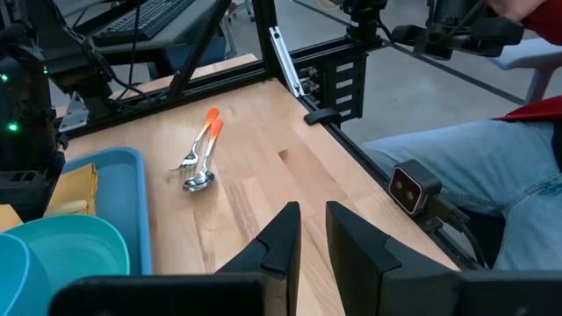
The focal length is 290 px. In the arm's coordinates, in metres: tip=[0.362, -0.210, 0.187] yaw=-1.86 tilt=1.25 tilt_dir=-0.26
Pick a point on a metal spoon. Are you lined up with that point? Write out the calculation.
Metal spoon: pixel (199, 181)
Going straight down, the gripper lands: below the image
Offset right in the image ≈ -0.143 m
Offset up in the image ≈ 0.216 m
Image right, in the arm's axes = (cos(yaw), sin(yaw)) = (cos(-1.86), sin(-1.86)) = (-0.285, -0.958)
Image up, in the arm's axes = (-sin(yaw), cos(yaw)) = (0.958, -0.285)
Move = offset right * image right + offset up * image up = -0.143 * (-0.285, -0.958) + 0.216 * (0.958, -0.285) = (0.248, 0.075) m
Goal = tip + move = (0.362, -0.210) + (0.248, 0.075) = (0.610, -0.135) m
Distance to move = sqrt(0.248^2 + 0.075^2) = 0.259 m
Lined up (within 0.02 m)? 0.259 >= 0.02, so no
